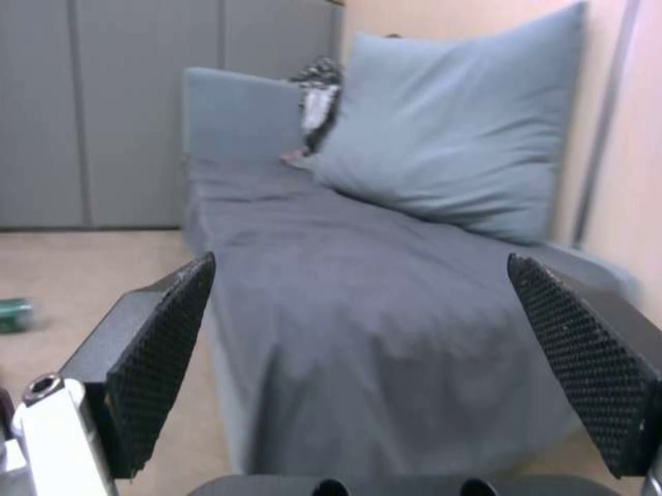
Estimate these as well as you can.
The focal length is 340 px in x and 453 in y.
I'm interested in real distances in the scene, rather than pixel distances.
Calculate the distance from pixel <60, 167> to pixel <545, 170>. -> 174.7 cm
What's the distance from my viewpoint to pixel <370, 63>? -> 102.2 cm
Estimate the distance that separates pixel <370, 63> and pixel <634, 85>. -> 64.4 cm
